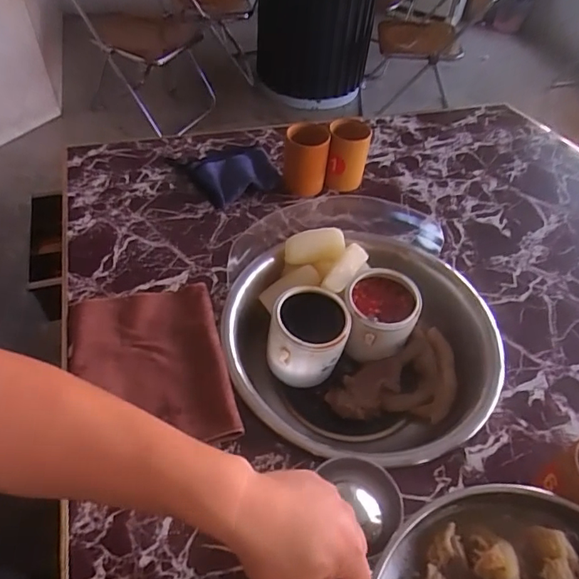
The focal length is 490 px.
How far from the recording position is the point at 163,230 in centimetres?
90.3

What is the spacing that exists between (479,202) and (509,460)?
541 mm

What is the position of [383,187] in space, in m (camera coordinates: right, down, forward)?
(0.198, -0.215, 1.029)

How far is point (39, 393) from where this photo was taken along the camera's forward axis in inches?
13.49

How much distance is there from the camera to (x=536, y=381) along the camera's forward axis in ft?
2.44

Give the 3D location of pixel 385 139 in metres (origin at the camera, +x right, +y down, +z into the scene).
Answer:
(0.221, -0.345, 1.120)

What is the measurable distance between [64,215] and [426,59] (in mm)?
1950

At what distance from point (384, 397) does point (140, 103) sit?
2.26 meters

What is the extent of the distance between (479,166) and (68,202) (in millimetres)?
872

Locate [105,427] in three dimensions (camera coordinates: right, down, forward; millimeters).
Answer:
(-129, 97, 342)

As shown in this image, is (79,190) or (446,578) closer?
(446,578)

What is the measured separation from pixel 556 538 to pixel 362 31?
2.39 m

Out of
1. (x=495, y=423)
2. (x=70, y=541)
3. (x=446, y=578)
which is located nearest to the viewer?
(x=446, y=578)

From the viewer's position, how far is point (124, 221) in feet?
2.97

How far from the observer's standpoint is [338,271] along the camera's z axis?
83.9 cm

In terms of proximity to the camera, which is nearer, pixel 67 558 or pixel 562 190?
pixel 67 558

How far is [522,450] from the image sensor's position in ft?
2.21

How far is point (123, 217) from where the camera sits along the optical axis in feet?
3.00

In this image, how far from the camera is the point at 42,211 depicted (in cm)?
101.1

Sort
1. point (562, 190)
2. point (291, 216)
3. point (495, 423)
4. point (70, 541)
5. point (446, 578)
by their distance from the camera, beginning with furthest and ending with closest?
point (562, 190) → point (291, 216) → point (495, 423) → point (70, 541) → point (446, 578)

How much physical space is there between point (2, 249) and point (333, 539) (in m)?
2.06

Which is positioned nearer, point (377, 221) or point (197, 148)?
point (377, 221)

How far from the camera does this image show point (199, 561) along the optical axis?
561 millimetres
